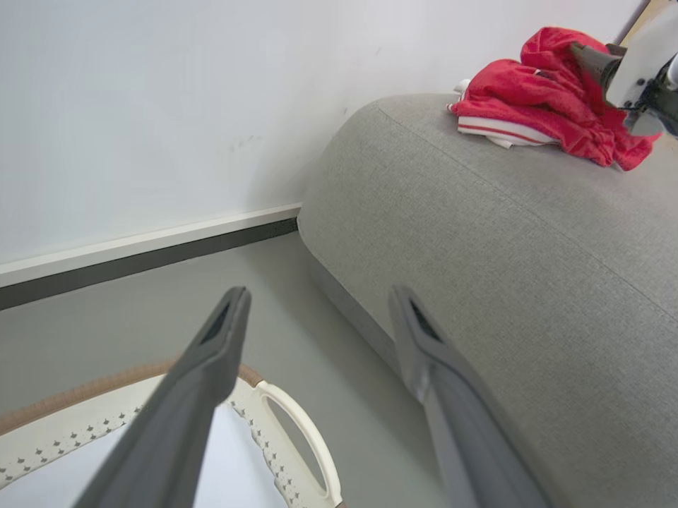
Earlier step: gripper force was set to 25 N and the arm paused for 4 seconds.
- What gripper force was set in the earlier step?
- 25 N
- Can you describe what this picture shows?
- A gripper's two grey fingers point over a grey floor towards a grey upholstered seat with a crumpled red garment on top, with a pale basket at the lower left and a white wall behind.
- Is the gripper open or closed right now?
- It is open.
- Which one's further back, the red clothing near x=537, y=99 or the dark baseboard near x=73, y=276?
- The dark baseboard
